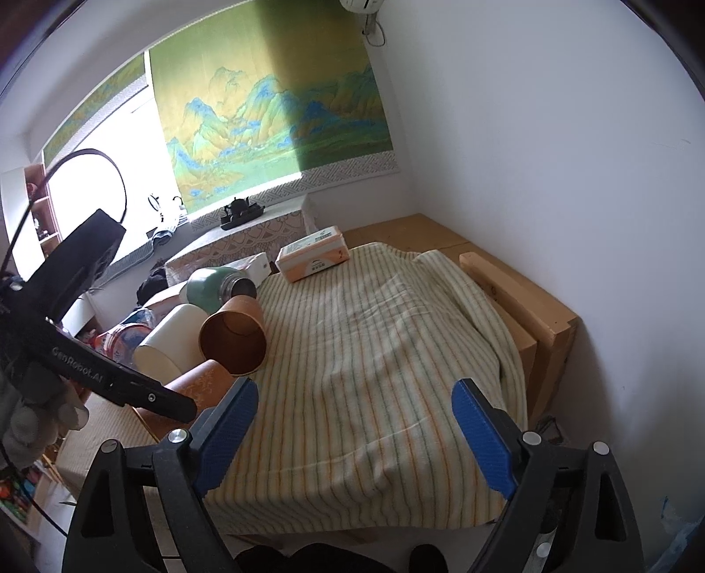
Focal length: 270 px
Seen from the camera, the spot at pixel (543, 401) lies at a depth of 28 centimeters.
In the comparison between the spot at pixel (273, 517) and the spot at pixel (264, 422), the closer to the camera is the spot at pixel (273, 517).
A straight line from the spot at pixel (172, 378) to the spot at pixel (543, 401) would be 45 centimeters long.
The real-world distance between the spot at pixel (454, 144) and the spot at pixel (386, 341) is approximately 113 centimeters.
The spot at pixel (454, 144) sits 99 centimeters from the camera.
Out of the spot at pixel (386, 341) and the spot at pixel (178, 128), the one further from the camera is the spot at pixel (178, 128).
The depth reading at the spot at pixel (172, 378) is 24 centimeters.
